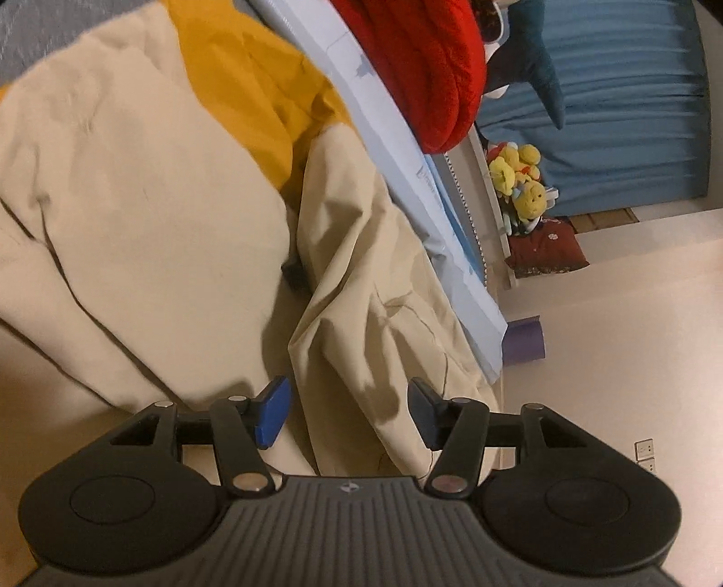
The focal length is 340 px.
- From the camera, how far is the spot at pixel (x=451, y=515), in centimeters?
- Roughly 5.1 centimetres.
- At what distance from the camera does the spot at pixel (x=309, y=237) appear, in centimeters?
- The camera is 21.1 centimetres from the spot at pixel (x=309, y=237).
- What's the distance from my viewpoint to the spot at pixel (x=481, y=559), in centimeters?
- Its depth is about 4.0 centimetres.
